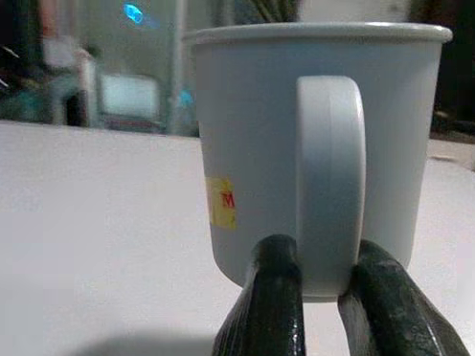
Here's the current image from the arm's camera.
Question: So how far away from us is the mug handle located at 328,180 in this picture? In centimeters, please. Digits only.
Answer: 7.8

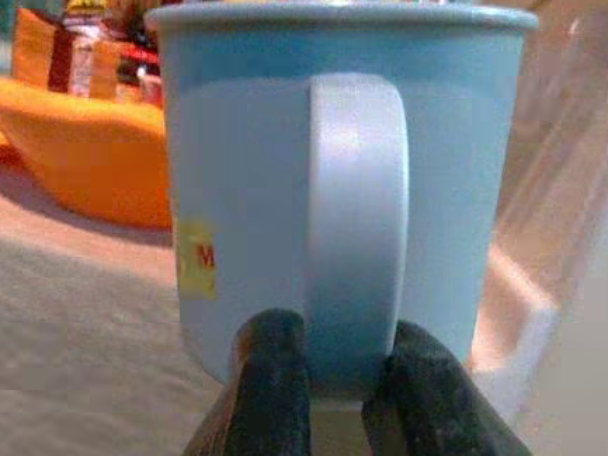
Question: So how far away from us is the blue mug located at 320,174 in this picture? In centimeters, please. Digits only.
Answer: 8.2

